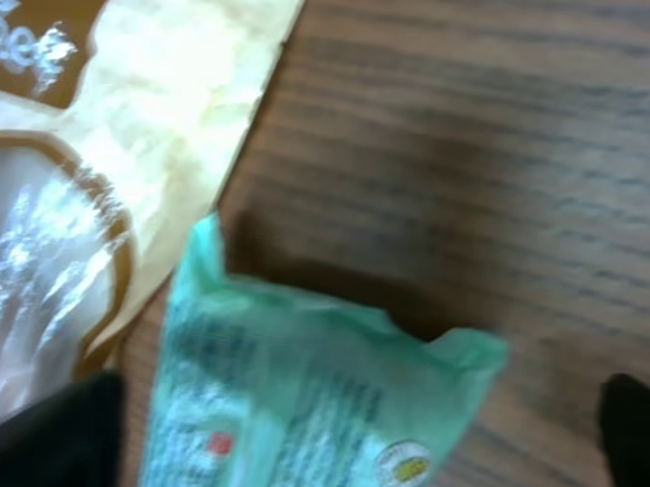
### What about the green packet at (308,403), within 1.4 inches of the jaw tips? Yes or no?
yes

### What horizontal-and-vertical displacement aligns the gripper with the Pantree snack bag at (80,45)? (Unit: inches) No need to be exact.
left: 3 inches, then up: 2 inches

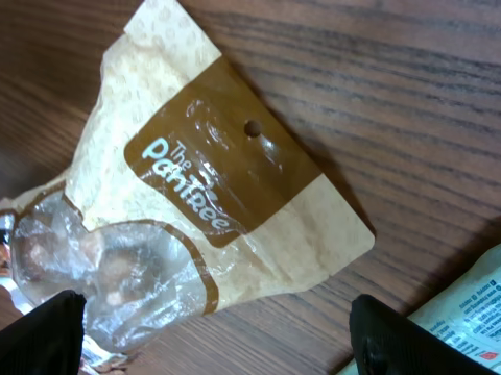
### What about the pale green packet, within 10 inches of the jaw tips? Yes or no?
yes

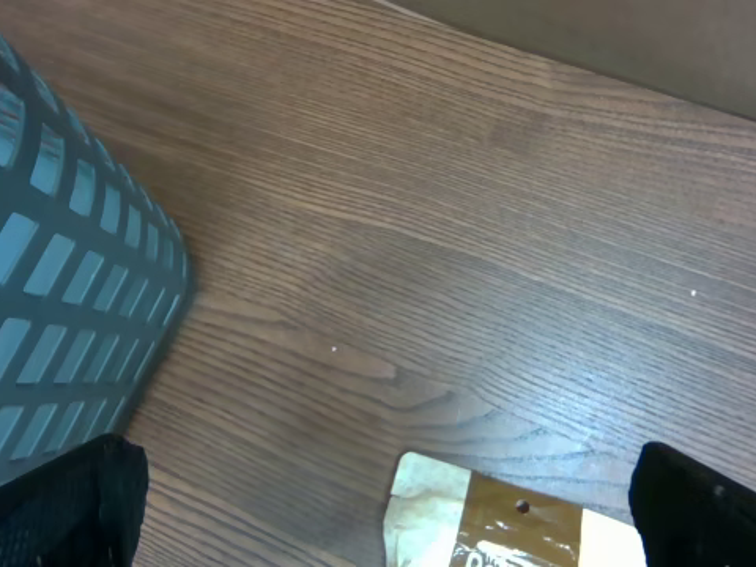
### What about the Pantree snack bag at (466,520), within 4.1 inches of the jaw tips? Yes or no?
no

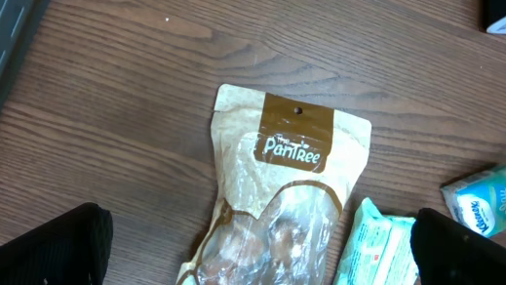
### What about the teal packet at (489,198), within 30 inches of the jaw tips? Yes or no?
yes

